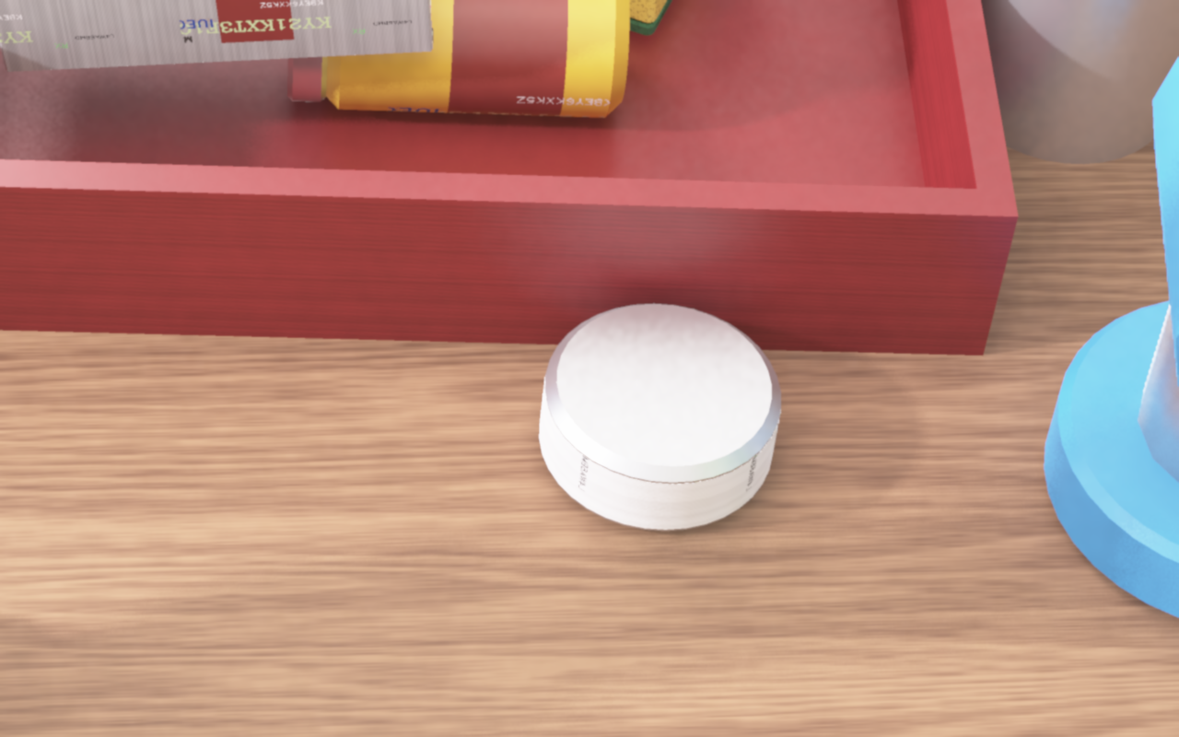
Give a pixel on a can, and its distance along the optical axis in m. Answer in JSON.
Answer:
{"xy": [659, 416], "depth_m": 1.202}

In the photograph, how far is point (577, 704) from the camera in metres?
1.158

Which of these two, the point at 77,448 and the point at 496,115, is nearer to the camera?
the point at 77,448

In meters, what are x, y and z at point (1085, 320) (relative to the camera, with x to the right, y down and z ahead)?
(0.189, -0.018, 1.299)

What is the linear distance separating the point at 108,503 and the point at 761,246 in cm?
25.2

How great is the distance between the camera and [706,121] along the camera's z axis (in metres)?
1.351

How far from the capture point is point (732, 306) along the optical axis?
4.121 ft

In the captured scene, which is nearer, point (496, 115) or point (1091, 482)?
point (1091, 482)

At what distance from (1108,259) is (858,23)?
15.4 centimetres

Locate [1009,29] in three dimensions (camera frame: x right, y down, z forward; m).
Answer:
(0.163, -0.132, 1.323)

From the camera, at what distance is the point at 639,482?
1189mm

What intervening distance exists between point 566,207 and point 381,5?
0.356ft

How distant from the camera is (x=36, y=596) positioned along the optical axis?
1170mm

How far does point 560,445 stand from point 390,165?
0.171 metres

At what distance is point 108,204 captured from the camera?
3.949 feet

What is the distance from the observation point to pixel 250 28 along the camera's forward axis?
4.124 ft

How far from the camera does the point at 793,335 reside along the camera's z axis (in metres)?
1.270
